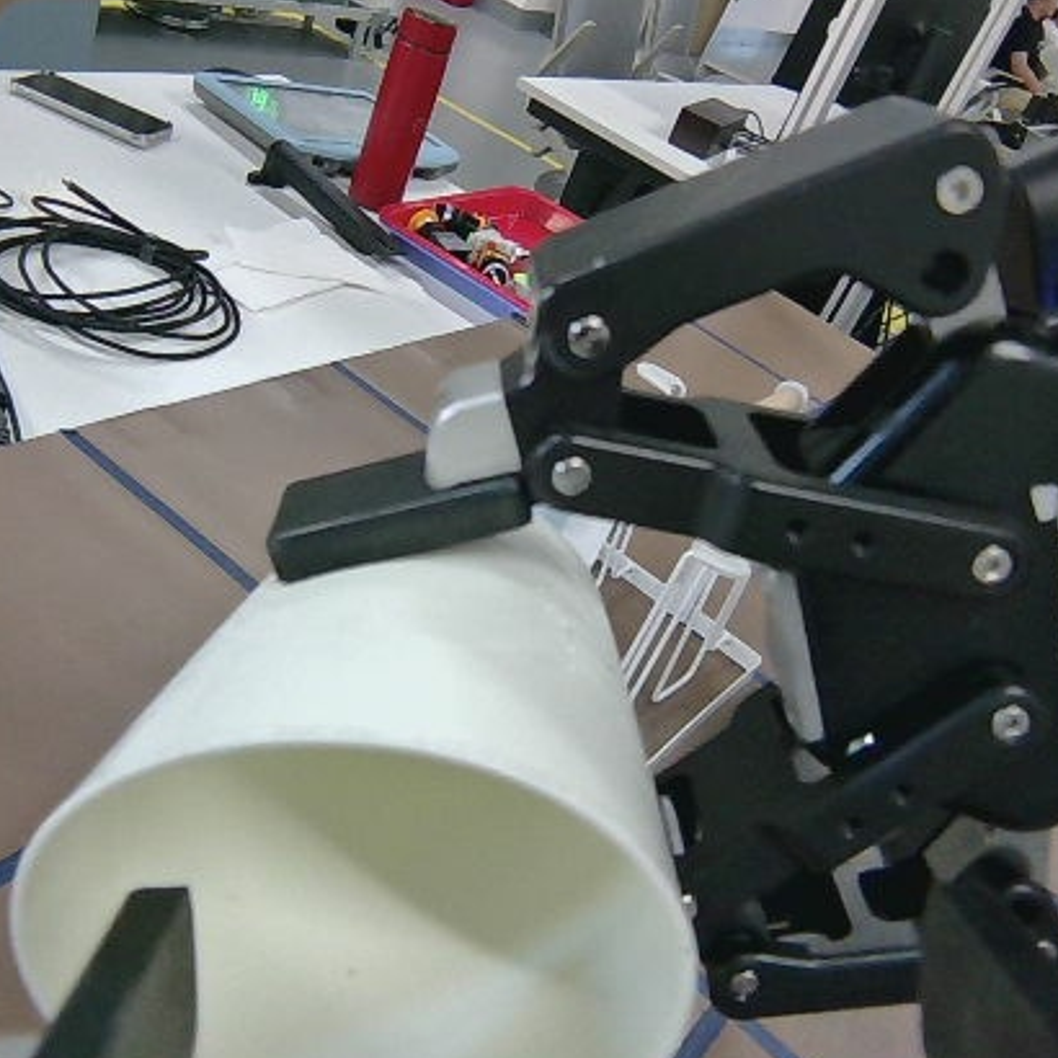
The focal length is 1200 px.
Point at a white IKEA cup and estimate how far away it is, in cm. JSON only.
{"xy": [388, 778], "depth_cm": 18.6}
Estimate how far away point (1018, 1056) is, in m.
0.12
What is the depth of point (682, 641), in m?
0.70
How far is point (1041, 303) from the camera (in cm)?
16.8
